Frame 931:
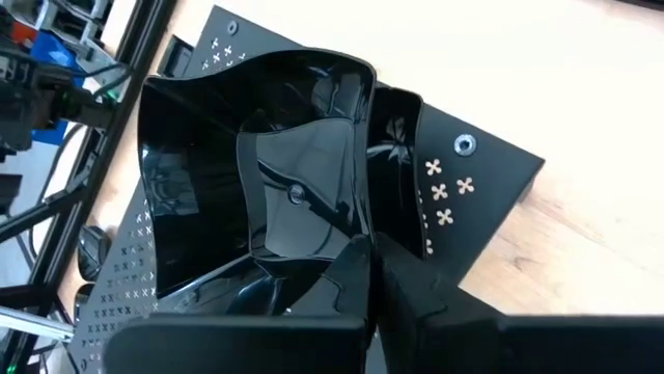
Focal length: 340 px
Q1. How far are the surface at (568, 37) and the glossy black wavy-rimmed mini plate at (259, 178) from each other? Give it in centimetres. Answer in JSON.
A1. {"result_cm": 27.1}

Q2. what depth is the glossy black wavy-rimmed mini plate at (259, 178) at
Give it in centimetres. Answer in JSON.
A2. {"result_cm": 14.8}

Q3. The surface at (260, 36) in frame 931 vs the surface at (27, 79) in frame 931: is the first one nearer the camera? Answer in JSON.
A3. {"result": true}

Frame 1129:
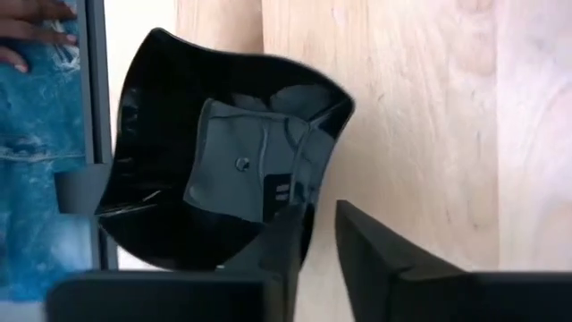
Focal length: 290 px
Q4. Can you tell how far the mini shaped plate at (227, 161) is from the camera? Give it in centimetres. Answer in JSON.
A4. {"result_cm": 13.1}

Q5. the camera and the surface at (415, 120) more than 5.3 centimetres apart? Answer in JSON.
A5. {"result": true}

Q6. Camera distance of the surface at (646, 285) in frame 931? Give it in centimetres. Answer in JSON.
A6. {"result_cm": 22.7}

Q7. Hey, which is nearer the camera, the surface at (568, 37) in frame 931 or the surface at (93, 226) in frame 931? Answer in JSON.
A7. {"result": "surface at (568, 37) in frame 931"}

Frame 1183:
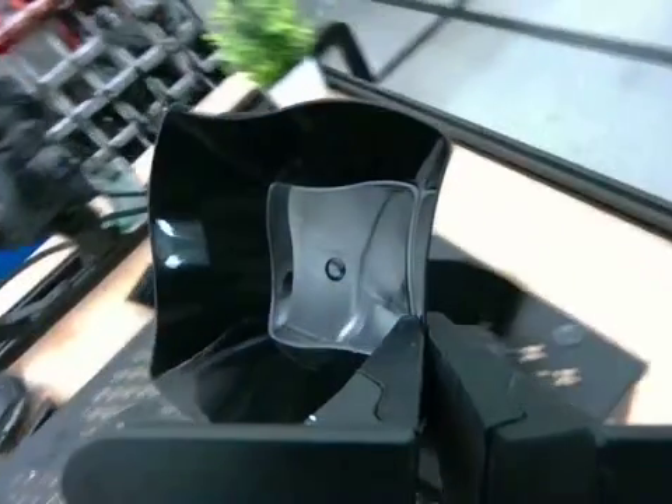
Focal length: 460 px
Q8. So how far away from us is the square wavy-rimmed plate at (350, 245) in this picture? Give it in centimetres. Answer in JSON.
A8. {"result_cm": 13.3}

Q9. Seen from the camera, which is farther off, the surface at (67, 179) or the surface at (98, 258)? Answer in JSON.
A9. {"result": "surface at (98, 258)"}

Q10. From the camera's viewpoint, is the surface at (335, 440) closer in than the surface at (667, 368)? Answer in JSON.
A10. {"result": true}

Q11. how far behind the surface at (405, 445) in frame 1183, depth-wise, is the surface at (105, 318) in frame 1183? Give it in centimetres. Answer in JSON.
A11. {"result_cm": 52.9}

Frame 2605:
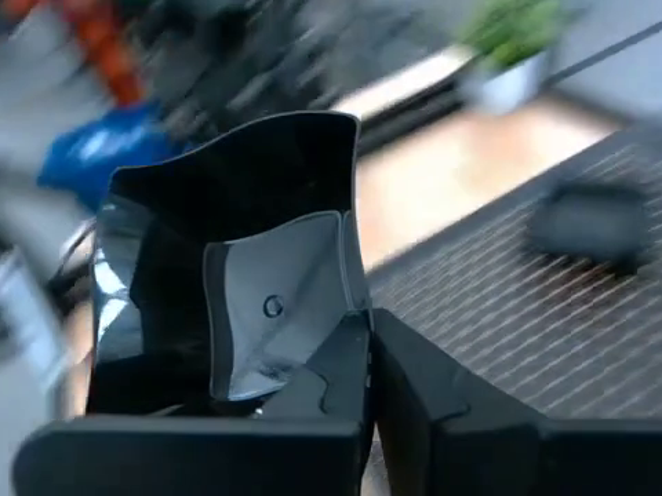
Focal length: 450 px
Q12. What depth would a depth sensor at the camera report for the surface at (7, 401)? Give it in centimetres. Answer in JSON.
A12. {"result_cm": 49.4}

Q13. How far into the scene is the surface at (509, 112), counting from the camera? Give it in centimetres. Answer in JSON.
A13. {"result_cm": 64.6}

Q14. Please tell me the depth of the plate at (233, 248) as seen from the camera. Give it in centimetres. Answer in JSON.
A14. {"result_cm": 14.9}

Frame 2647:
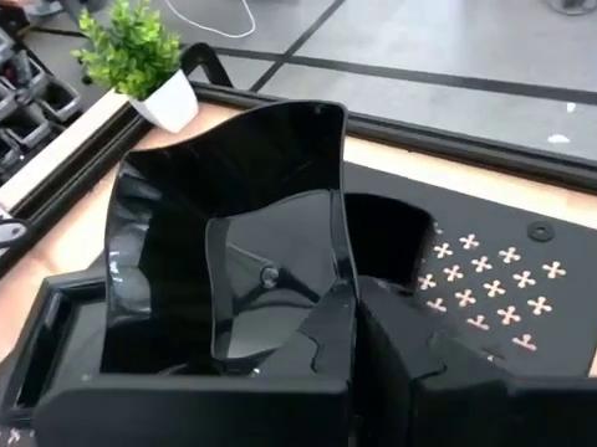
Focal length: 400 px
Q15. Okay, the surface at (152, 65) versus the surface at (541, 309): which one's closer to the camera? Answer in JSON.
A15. {"result": "surface at (541, 309)"}

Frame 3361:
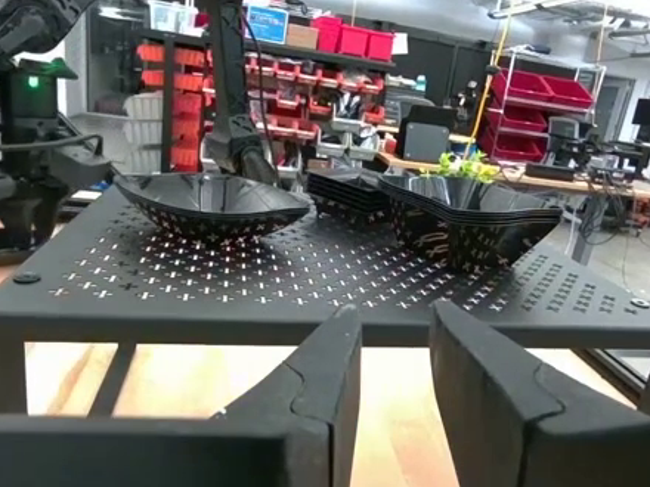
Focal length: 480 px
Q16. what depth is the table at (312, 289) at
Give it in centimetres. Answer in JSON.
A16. {"result_cm": 22.7}

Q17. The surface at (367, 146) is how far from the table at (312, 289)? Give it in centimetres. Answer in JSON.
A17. {"result_cm": 217.2}

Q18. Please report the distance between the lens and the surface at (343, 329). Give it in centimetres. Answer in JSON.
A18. {"result_cm": 8.7}

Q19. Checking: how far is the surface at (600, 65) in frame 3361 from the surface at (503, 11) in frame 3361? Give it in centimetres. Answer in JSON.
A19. {"result_cm": 103.5}

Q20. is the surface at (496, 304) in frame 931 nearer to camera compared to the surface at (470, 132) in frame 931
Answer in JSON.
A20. {"result": false}

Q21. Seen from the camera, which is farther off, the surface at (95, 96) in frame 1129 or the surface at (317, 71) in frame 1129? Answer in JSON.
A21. {"result": "surface at (95, 96) in frame 1129"}

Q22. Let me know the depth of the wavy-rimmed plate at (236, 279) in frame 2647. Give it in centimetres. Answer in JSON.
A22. {"result_cm": 14.3}

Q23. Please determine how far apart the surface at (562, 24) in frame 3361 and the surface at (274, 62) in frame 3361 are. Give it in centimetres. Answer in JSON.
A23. {"result_cm": 340.7}

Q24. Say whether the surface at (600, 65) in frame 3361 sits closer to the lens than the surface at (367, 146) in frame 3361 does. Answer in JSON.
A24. {"result": false}

